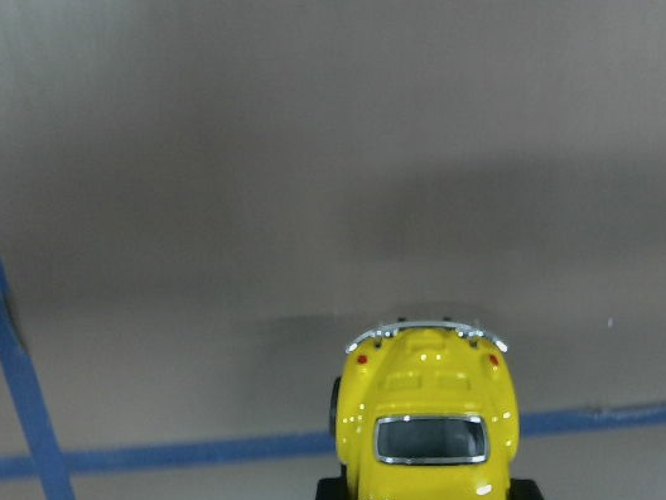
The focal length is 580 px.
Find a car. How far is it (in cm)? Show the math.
Position in the image: (424, 416)
Endpoints: (341, 463), (510, 463)
Span in the image = 510 - 341 = 169 px
Actual span: about 4.1 cm
Distance = focal length * actual span / span in the image = 580 * 4.1 / 169 = 14.1 cm
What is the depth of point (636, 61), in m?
0.171
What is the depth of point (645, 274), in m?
0.197
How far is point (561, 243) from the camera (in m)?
0.191
